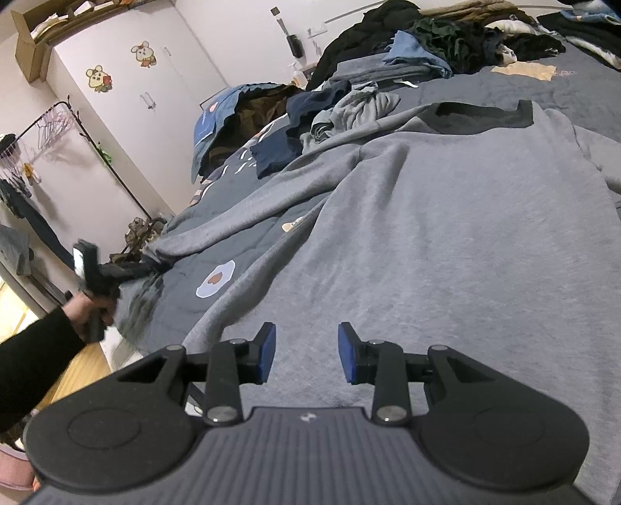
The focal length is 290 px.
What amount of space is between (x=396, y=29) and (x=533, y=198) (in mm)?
1326

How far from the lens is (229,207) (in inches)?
23.31

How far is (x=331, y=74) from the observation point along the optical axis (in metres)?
1.333

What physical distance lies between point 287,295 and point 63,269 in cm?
217.1

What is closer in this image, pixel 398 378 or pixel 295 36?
pixel 398 378

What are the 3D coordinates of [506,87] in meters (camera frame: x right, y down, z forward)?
(0.454, -0.388, 0.450)

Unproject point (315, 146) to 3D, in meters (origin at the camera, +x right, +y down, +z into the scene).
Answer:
(0.016, -0.210, 0.516)

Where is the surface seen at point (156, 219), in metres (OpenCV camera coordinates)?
(-1.160, -0.299, 1.998)

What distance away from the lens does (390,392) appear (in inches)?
2.49

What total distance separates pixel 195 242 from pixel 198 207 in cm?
16.9

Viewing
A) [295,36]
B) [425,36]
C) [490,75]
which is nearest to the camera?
[490,75]

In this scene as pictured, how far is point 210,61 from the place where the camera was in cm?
204.2

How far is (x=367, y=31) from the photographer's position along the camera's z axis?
44.29 inches

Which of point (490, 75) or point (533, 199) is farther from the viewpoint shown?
point (490, 75)

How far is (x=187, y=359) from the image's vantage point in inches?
3.35

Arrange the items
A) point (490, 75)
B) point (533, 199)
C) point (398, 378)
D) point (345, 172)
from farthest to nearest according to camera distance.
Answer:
point (490, 75)
point (345, 172)
point (533, 199)
point (398, 378)

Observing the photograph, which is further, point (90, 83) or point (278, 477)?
point (90, 83)

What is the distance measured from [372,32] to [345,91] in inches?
39.11

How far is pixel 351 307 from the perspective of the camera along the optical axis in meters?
0.266

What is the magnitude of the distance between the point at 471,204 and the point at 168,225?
0.685 metres

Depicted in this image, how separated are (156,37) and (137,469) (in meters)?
2.699

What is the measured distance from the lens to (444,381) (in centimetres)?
6.5

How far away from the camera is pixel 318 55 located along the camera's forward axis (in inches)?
67.58
